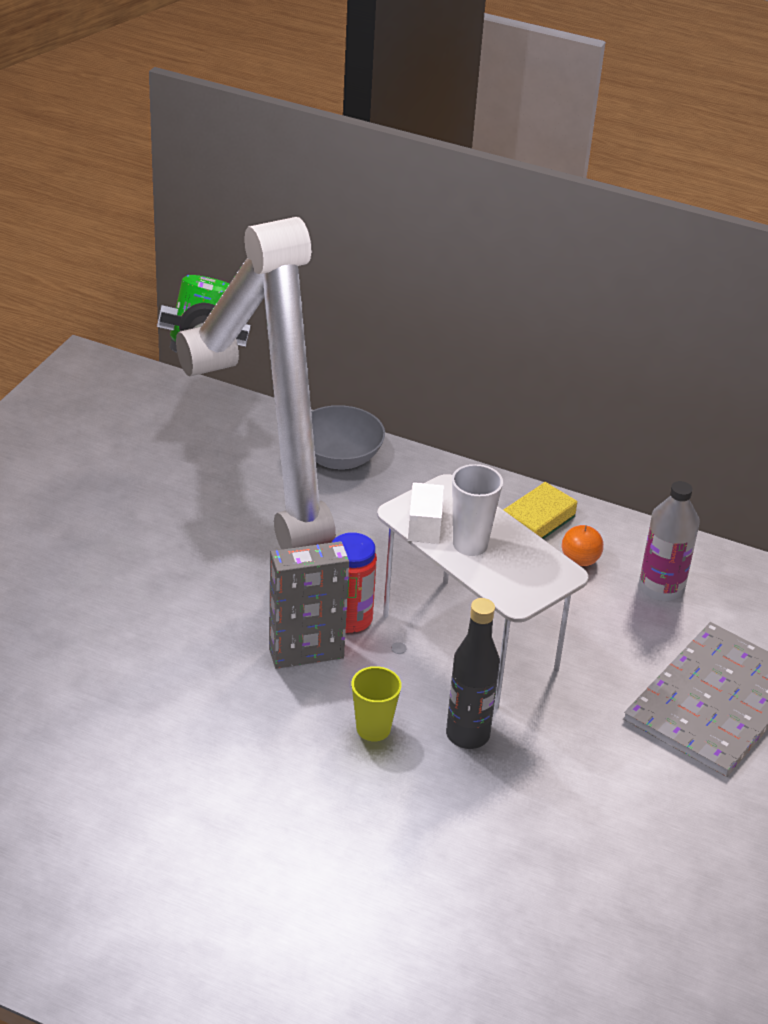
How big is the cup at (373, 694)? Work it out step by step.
Real size ≈ 9.7 cm
Edges: (363, 738), (380, 667)
Apparent size = √((380 - 363)² + (738 - 667)²) = 73 px
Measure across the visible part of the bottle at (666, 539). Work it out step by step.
Real size ≈ 6.7 cm
Edges: (648, 536), (694, 545)
Apparent size = √((694 - 648)² + (545 - 536)²) = 47 px
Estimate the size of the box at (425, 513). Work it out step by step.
Real size ≈ 8.0 cm
Edges: (423, 541), (428, 484)
Apparent size = √((428 - 423)² + (541 - 484)²) = 57 px
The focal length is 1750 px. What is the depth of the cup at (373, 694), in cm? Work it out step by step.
Depth = focal length · real size / apparent size = 1750 · 9.7 / 73 = 232.5 cm
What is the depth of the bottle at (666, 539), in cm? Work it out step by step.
Depth = focal length · real size / apparent size = 1750 · 6.7 / 47 = 249.5 cm
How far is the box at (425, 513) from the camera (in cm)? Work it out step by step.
Depth = focal length · real size / apparent size = 1750 · 8.0 / 57 = 245.6 cm
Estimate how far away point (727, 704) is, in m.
2.404
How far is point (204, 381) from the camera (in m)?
2.948
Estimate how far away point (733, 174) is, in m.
4.986
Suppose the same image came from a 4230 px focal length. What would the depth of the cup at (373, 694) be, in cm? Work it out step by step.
Depth = focal length · real size / apparent size = 4230 · 9.7 / 73 = 562.1 cm
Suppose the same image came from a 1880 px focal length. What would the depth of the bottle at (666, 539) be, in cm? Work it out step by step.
Depth = focal length · real size / apparent size = 1880 · 6.7 / 47 = 268.0 cm
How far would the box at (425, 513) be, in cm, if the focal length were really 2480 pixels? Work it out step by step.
Depth = focal length · real size / apparent size = 2480 · 8.0 / 57 = 348.1 cm
